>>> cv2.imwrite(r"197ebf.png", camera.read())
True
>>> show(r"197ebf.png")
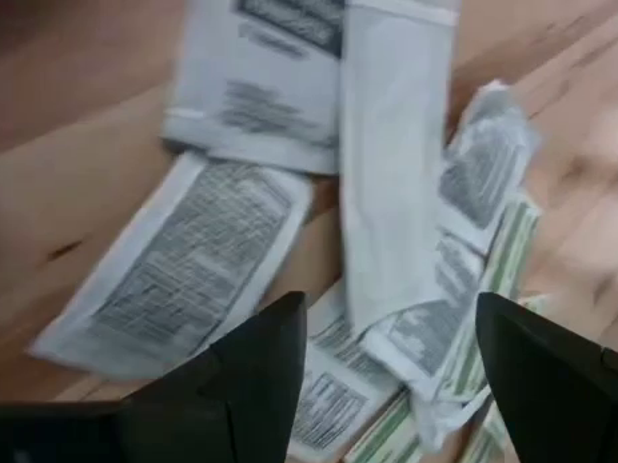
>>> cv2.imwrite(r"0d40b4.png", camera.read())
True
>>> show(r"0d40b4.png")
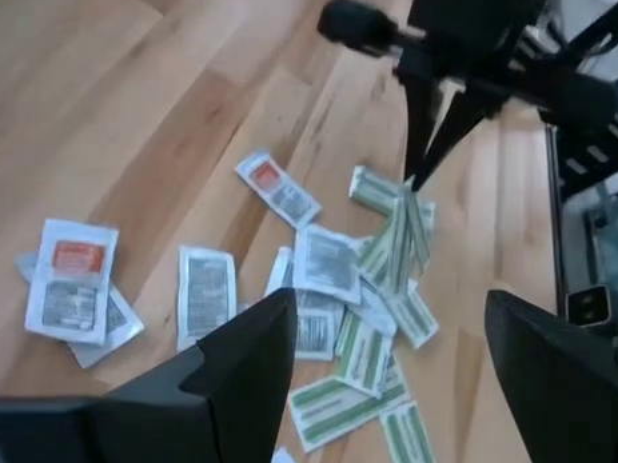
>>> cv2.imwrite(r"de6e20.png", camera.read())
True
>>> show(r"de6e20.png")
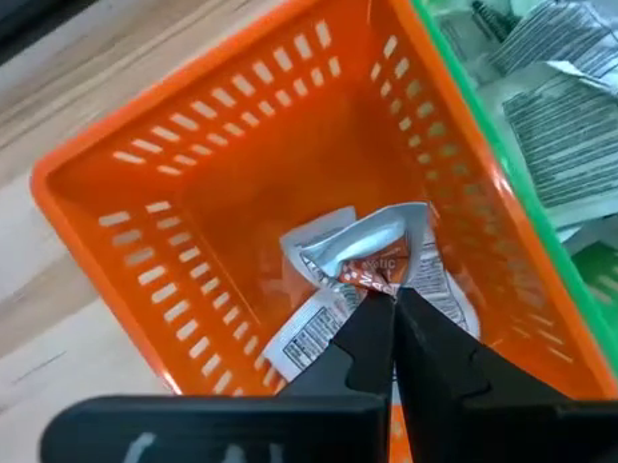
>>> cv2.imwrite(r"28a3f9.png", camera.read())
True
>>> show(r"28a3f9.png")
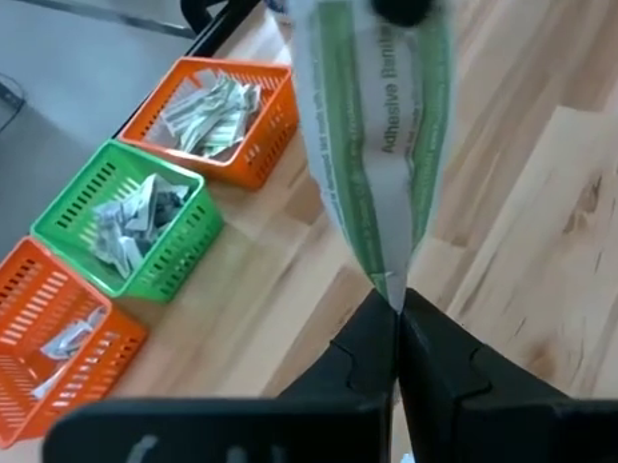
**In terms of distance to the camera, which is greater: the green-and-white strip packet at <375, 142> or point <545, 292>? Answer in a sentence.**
Point <545, 292> is deeper.

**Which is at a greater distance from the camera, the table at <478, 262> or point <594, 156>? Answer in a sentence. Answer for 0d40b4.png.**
The farther one is point <594, 156>.

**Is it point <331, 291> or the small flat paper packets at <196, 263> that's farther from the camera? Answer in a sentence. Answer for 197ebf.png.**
It's point <331, 291>.

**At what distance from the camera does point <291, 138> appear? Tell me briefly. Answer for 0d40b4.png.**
Estimated at 35.1 cm.

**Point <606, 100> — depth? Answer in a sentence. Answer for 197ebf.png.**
It's about 18.3 cm away.

